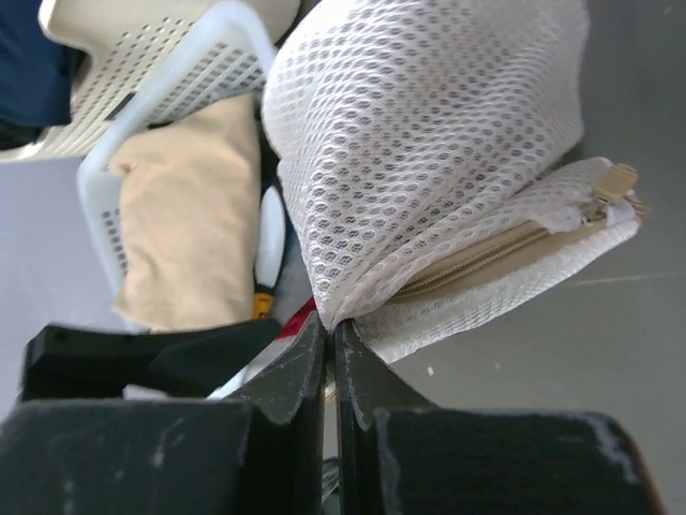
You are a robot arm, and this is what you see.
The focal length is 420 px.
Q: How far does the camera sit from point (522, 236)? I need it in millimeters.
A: 145 mm
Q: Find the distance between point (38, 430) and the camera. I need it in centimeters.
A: 3.3 cm
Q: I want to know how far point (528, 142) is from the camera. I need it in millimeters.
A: 145 mm
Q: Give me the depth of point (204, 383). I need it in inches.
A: 10.0 in
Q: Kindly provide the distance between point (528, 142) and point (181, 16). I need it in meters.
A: 0.260 m
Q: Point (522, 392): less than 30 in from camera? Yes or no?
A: yes
